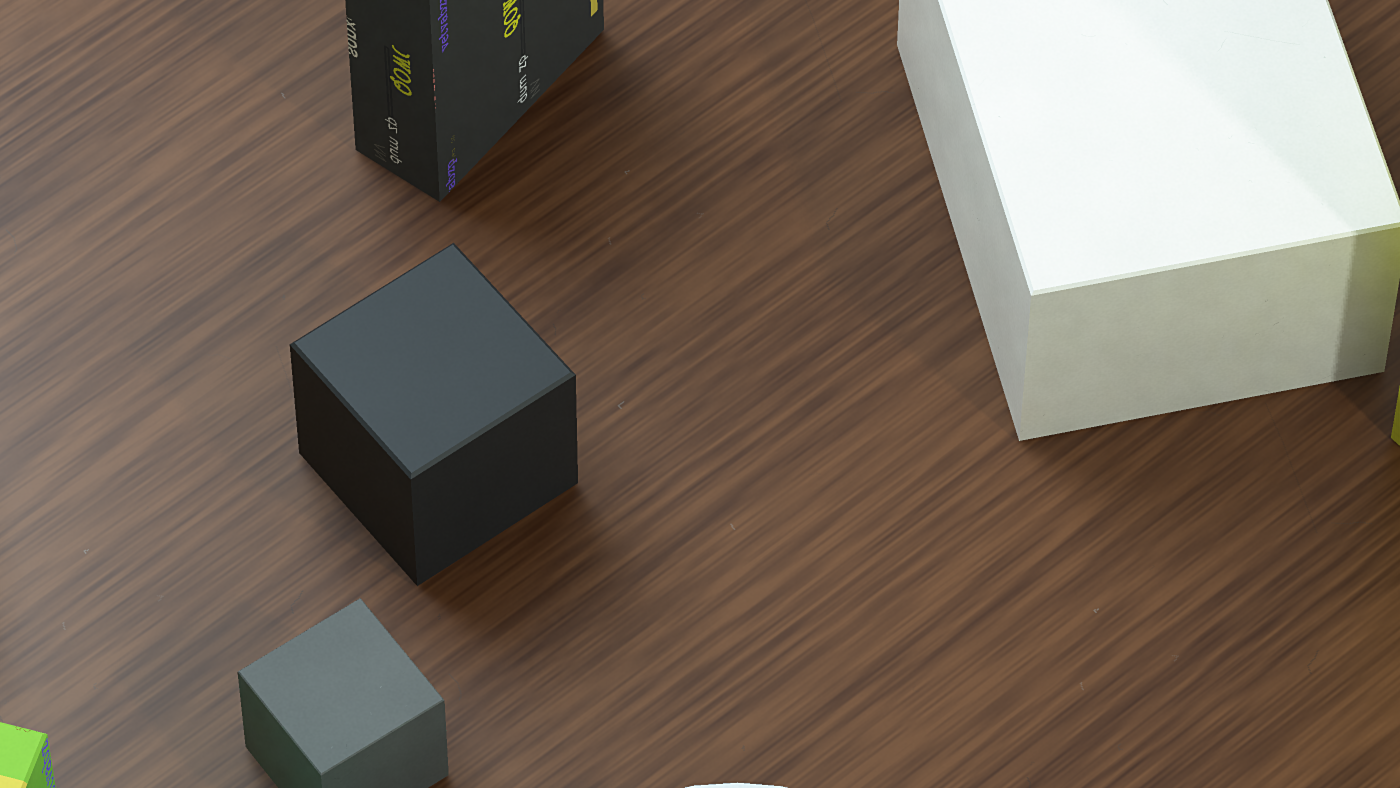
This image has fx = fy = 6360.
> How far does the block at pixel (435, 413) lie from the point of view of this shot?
about 146 centimeters
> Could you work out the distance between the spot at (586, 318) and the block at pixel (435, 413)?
about 8 centimeters
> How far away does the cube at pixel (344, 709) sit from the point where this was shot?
about 144 centimeters
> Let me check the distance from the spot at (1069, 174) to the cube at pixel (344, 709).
about 21 centimeters
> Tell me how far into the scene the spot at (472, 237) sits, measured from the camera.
about 155 centimeters
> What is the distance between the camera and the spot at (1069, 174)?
about 148 centimeters
